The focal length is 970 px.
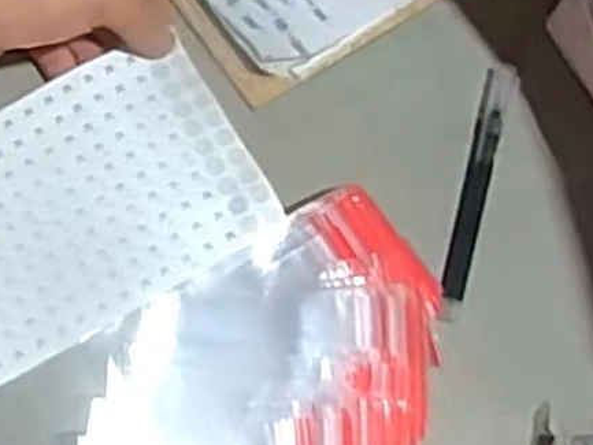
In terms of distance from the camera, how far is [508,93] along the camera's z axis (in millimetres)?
524

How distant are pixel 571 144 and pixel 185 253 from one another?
0.681ft

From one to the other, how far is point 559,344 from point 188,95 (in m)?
0.221

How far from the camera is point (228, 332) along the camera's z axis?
0.454m

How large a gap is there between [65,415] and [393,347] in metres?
0.158

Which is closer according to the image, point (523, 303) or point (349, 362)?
point (349, 362)

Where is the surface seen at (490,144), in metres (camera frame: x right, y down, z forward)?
(0.097, -0.039, 0.513)

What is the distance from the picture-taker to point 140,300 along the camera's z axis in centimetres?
45.7

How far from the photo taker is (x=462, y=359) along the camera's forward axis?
483 mm

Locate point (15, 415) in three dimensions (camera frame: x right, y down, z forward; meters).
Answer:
(-0.135, 0.093, 0.447)

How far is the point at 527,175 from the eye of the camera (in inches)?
20.19

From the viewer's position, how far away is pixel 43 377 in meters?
0.452

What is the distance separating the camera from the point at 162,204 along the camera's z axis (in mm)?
468

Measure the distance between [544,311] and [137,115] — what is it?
8.81 inches

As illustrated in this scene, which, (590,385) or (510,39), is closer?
(590,385)

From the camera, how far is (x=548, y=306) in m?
0.496

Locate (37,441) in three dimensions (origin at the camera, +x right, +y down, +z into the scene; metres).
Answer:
(-0.123, 0.105, 0.444)

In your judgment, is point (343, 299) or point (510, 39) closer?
point (343, 299)

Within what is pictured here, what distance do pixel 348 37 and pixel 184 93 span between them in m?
0.094

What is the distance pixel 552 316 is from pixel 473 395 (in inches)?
2.24

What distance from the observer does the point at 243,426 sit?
0.445 metres
